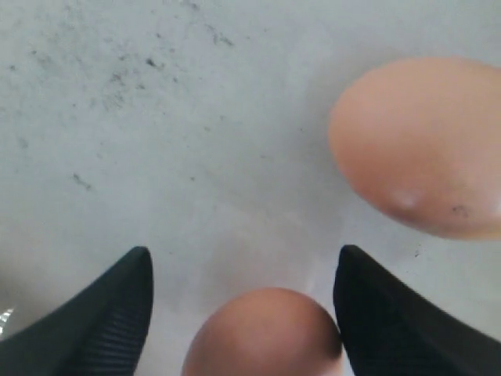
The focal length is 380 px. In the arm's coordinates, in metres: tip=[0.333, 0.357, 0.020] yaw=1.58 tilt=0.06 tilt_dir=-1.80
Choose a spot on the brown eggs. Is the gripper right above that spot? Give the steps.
Brown eggs: pixel (267, 333)
Spot straight below the gripper: (247, 274)
Gap right in the picture ≈ 0.006 m
Gap up in the picture ≈ -0.001 m
Picture right, in the arm's axes = (cos(yaw), sin(yaw)) = (cos(1.58), sin(1.58)) = (-0.009, 1.000)
Picture up, in the arm's axes = (-sin(yaw), cos(yaw)) = (-1.000, -0.009)
Move = gap right × picture right + gap up × picture up = 0.006 × (-0.009, 1.000) + (-0.001) × (-1.000, -0.009) = (0.001, 0.006) m
Goal = tip + move = (0.333, 0.357) + (0.001, 0.006) = (0.334, 0.363) m
Length of the move = √(0.001² + 0.006²) = 0.006 m
Lined up (within 0.02 m)? 0.006 < 0.02, so yes
